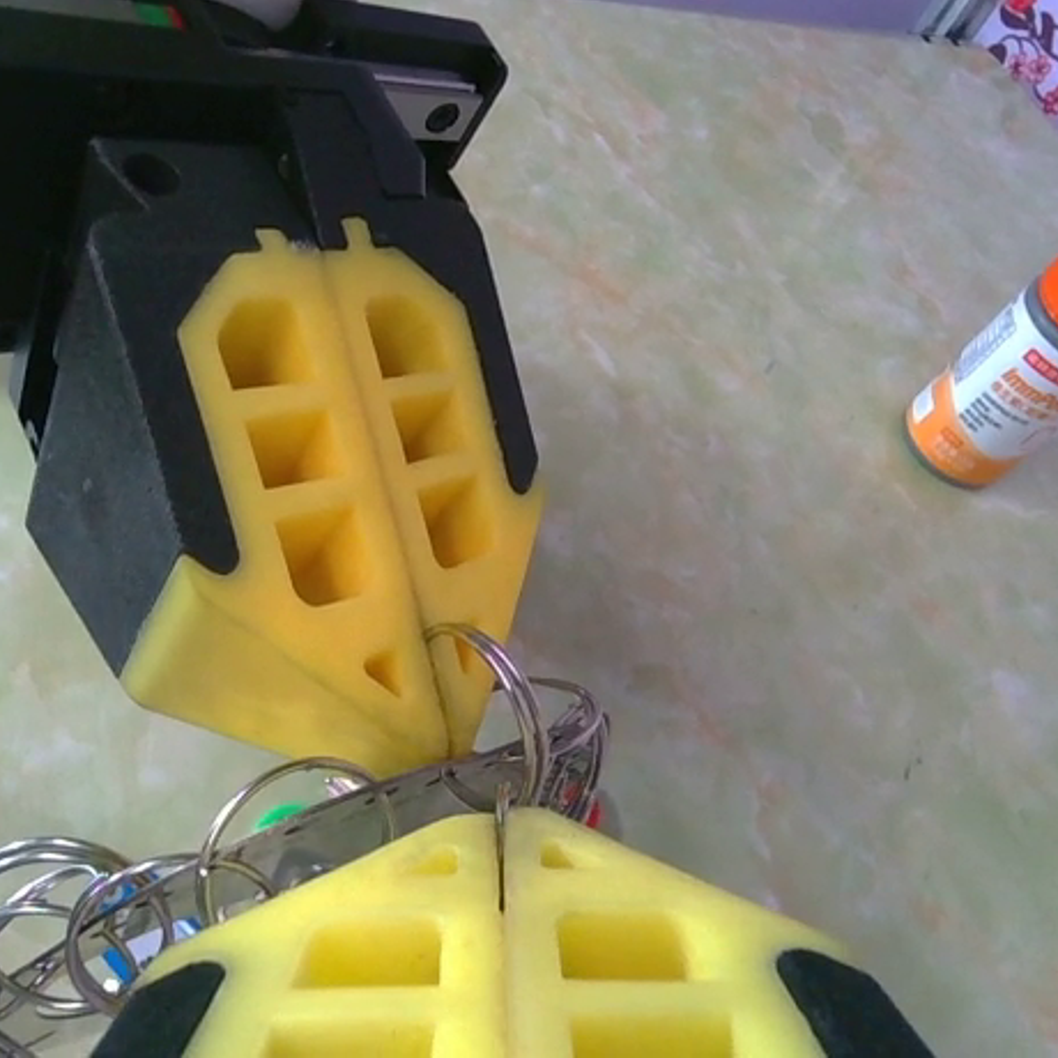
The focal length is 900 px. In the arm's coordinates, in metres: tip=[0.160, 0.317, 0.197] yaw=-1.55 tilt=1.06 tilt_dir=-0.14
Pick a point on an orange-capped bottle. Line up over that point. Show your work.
Orange-capped bottle: pixel (1040, 364)
Where the gripper would land: (324, 1026)
Error right in the picture: about 0.255 m
Error up in the picture: about 0.221 m
Picture right, in the arm's axes = (cos(yaw), sin(yaw)) = (cos(-1.55), sin(-1.55)) = (0.021, -1.000)
Picture up, in the arm's axes = (-sin(yaw), cos(yaw)) = (1.000, 0.021)
Move = error right * picture right + error up * picture up = 0.255 * (0.021, -1.000) + 0.221 * (1.000, 0.021) = (0.226, -0.250) m
Goal = tip + move = (0.160, 0.317) + (0.226, -0.250) = (0.386, 0.067) m
Length of the move = sqrt(0.226^2 + (-0.250)^2) = 0.337 m
Lined up before moving (within 0.02 m)? 0.337 >= 0.02, so no
